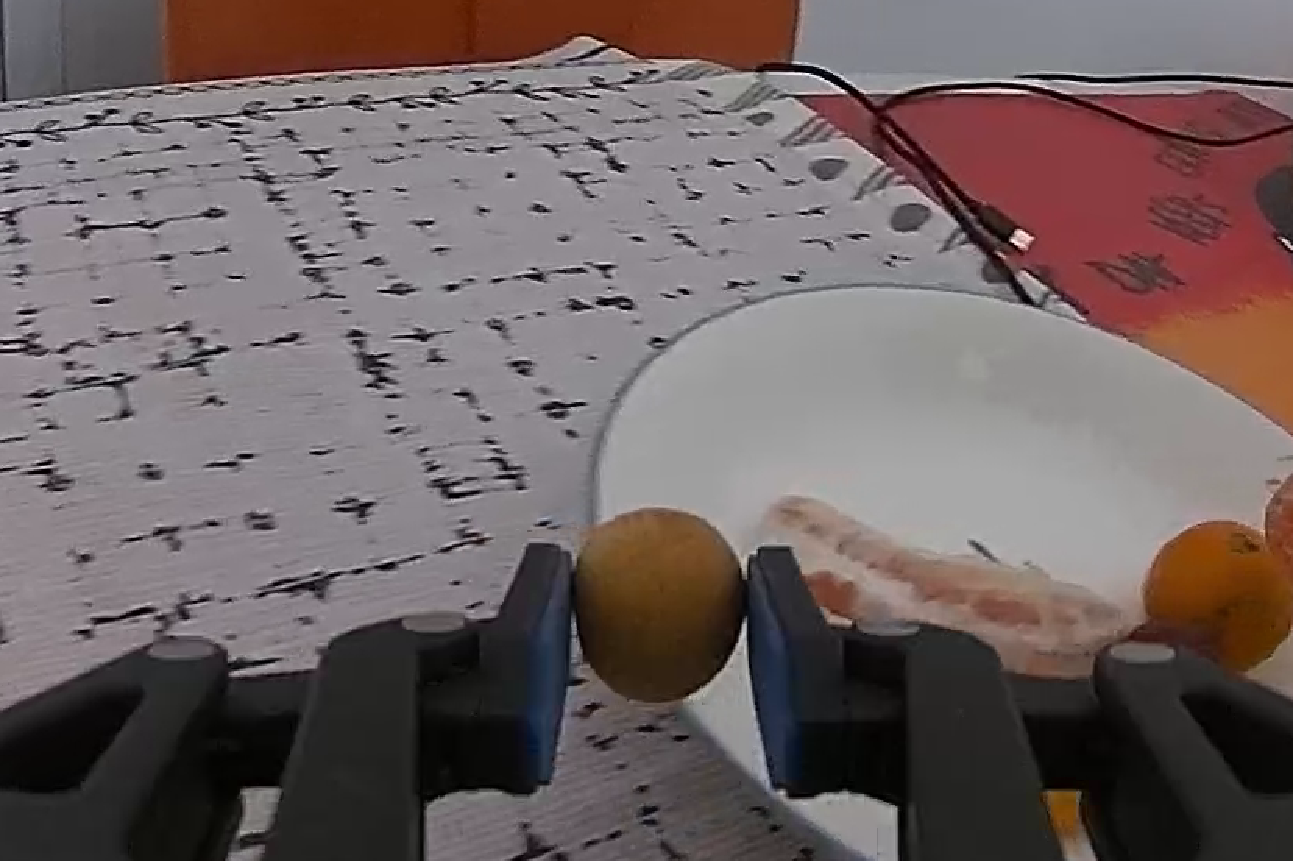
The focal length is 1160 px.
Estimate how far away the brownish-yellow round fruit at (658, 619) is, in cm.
14.4
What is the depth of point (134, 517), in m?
0.239
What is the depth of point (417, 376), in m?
0.307
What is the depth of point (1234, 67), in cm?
84.0
